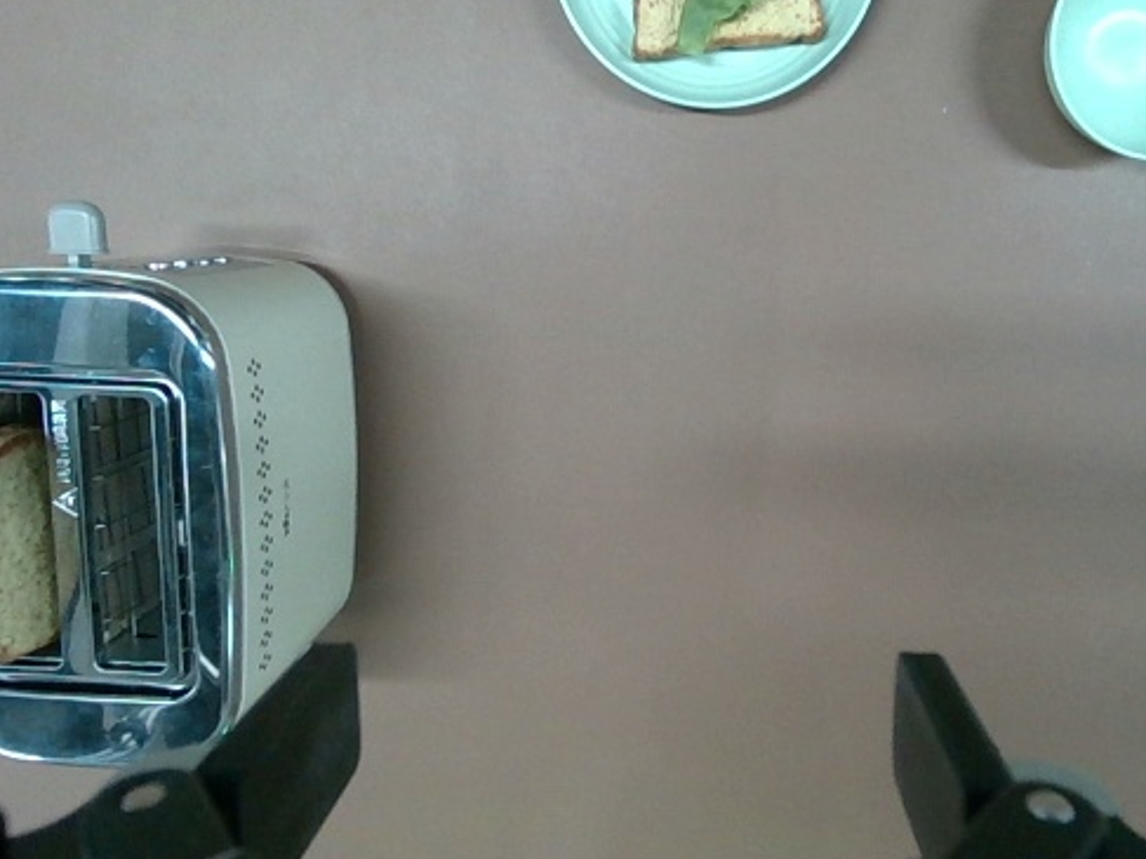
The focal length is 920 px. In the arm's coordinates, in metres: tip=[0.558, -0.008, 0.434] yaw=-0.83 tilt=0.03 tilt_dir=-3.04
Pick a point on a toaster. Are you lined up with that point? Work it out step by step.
Toaster: at (149, 488)
Spot straight below the gripper: (682, 375)
Offset right in the picture ≈ -0.267 m
Offset up in the picture ≈ -0.033 m
Picture right, in the arm's axes = (cos(yaw), sin(yaw)) = (cos(-0.83), sin(-0.83)) = (0.675, -0.738)
Picture up, in the arm's axes = (-sin(yaw), cos(yaw)) = (0.738, 0.675)
Move = offset right × picture right + offset up × picture up = -0.267 × (0.675, -0.738) + (-0.033) × (0.738, 0.675) = (-0.205, 0.175) m
New position = tip + move = (0.558, -0.008) + (-0.205, 0.175) = (0.353, 0.167) m
Distance to move = √((-0.205)² + 0.175²) = 0.270 m
Lined up (within 0.02 m)? 0.270 ≥ 0.02, so no
